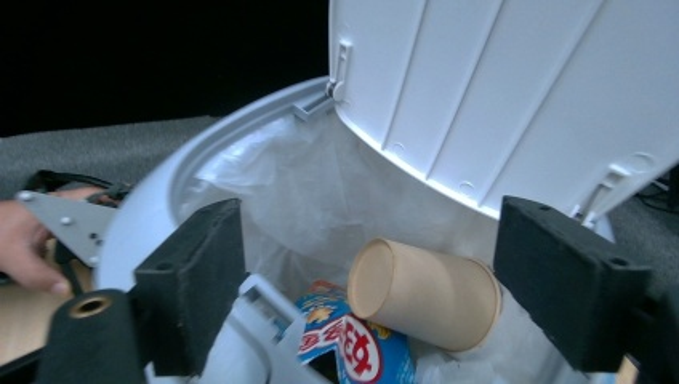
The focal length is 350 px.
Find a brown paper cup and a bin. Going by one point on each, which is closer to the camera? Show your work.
Brown paper cup: at (423, 292), depth ≈ 21.1 cm
Bin: at (489, 100), depth ≈ 16.2 cm
Compare the depths: 16.2 < 21.1
Closer: bin
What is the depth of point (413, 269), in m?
0.214
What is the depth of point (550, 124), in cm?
14.8
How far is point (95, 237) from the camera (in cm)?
27.4
